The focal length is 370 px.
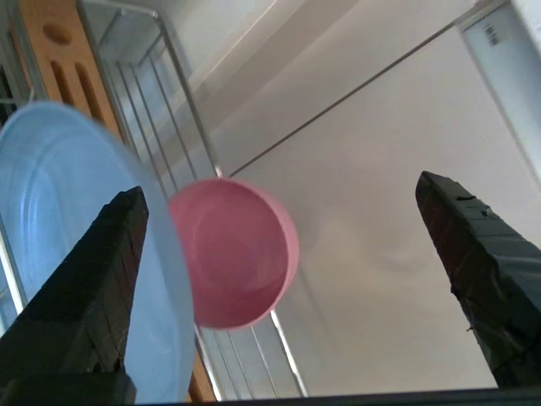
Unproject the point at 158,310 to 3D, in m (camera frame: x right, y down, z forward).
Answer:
(-0.050, 0.048, 0.160)

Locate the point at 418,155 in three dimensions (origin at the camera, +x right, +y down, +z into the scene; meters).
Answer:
(0.126, -0.040, 0.321)

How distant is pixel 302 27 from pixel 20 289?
1.007 feet

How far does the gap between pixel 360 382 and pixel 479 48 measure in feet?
1.141

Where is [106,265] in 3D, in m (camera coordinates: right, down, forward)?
(-0.038, 0.015, 0.084)

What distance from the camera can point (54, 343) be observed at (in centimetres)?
6.4

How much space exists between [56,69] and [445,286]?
1.208ft

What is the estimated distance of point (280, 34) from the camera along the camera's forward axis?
0.341m

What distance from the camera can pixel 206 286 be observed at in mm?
283

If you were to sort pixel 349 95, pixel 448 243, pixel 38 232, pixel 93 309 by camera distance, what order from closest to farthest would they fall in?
1. pixel 93 309
2. pixel 448 243
3. pixel 38 232
4. pixel 349 95

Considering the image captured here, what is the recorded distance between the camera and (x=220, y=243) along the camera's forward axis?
0.932ft

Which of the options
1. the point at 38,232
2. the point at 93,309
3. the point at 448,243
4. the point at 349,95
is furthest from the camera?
the point at 349,95

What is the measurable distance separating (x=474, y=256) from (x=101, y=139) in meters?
0.155

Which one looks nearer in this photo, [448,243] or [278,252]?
[448,243]

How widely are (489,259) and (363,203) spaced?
0.286 metres

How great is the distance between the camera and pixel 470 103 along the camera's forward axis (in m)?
0.285

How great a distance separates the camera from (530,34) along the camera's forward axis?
240mm

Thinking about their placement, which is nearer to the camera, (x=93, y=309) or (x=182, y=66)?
(x=93, y=309)

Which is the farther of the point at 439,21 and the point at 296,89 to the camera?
the point at 296,89

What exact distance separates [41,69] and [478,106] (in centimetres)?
32.6

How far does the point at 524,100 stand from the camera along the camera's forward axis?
26.3 centimetres

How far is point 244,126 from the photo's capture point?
1.488 feet

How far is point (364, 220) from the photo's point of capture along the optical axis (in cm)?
37.0
